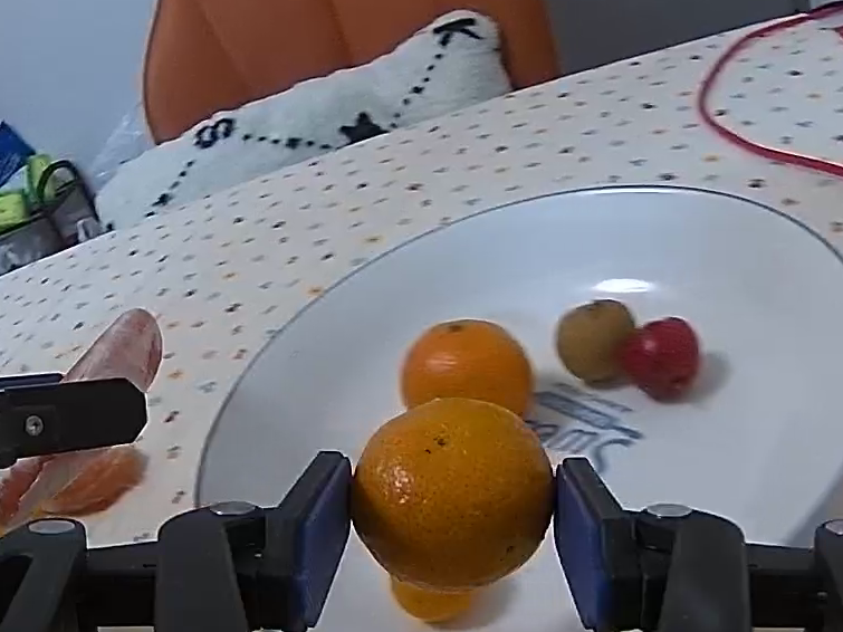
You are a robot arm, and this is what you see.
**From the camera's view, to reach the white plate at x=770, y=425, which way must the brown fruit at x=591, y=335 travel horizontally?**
right

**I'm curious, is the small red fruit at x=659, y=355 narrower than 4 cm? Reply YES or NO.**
YES

